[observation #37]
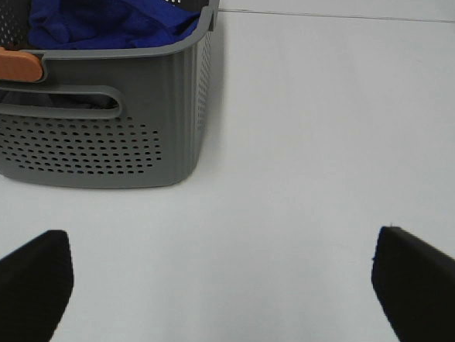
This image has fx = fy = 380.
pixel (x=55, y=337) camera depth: 33.7 cm.
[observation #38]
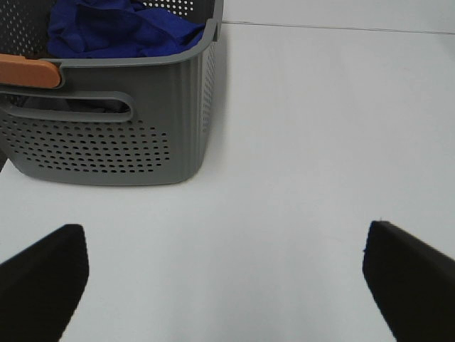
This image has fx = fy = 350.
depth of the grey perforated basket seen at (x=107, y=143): 36.0 cm.
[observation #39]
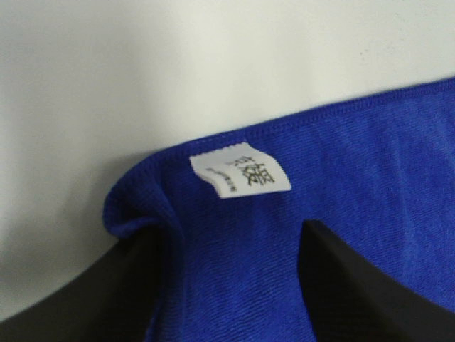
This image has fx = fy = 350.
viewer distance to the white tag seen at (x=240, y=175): 11.0 cm.
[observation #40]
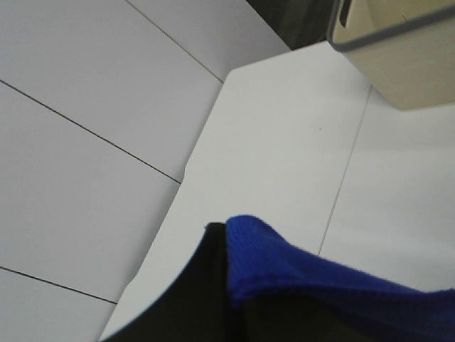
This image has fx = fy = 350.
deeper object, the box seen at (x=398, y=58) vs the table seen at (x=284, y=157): The table.
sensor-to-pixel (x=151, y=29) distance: 111.4 cm.
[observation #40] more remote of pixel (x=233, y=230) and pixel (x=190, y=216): Pixel (x=190, y=216).
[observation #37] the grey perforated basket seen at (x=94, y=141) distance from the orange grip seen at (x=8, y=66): 10.0 cm.
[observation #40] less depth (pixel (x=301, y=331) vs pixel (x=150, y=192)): Pixel (x=301, y=331).
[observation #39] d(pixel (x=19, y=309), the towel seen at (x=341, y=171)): 13.4 cm.
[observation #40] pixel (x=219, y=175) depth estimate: 101.3 cm.
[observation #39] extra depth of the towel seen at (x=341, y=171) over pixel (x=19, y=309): 5.0 cm.
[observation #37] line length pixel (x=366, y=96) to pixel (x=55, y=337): 48.0 cm.
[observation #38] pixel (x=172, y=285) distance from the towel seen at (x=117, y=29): 33.6 cm.
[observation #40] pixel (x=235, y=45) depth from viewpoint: 132.8 cm.
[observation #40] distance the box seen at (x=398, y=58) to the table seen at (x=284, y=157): 36.3 cm.
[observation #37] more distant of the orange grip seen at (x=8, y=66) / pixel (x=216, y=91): Pixel (x=216, y=91).
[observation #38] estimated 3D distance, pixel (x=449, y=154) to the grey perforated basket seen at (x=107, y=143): 44.8 cm.
